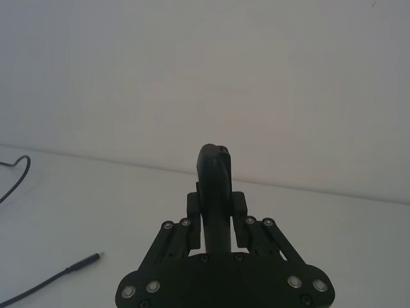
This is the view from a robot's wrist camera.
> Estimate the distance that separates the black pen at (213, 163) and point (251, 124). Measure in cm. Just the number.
33.0
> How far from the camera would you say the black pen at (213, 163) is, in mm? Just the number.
151
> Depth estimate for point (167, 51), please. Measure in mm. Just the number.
445
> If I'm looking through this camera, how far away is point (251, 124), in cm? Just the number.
46.5
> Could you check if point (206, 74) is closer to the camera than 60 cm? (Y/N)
Y.
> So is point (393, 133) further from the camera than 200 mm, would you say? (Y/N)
Y.
